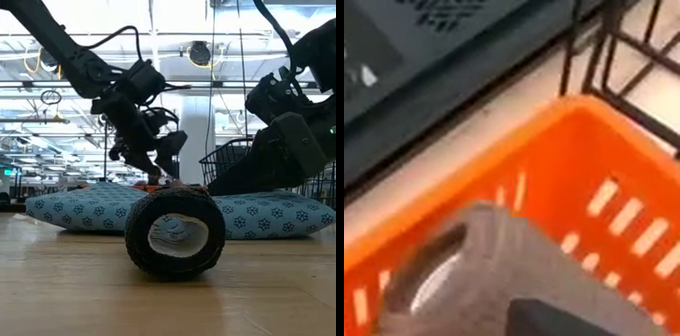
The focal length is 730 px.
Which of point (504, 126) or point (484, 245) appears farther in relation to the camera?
point (504, 126)

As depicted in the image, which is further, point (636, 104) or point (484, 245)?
point (636, 104)

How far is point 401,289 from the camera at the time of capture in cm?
14.3

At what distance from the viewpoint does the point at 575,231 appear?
19.2cm

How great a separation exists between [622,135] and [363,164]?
0.228 feet

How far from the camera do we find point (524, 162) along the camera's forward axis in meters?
0.171

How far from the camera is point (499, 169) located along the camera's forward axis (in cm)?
16.3

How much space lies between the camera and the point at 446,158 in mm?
224

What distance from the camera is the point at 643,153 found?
0.567 ft

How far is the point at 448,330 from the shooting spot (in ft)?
0.431

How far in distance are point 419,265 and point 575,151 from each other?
0.173 feet

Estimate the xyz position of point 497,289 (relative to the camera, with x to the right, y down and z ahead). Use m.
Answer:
(-0.003, 0.022, 0.133)

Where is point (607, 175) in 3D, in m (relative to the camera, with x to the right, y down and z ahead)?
(0.021, 0.002, 0.180)

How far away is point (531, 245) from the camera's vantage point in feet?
0.457

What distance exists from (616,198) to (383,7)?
48.8 centimetres

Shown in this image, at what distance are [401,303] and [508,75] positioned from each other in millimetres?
118

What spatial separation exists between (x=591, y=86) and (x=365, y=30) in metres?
0.427

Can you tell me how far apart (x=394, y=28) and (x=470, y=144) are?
412mm

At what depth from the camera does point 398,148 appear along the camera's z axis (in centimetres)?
21.5

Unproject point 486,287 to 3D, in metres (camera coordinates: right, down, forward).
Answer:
(-0.005, 0.021, 0.133)
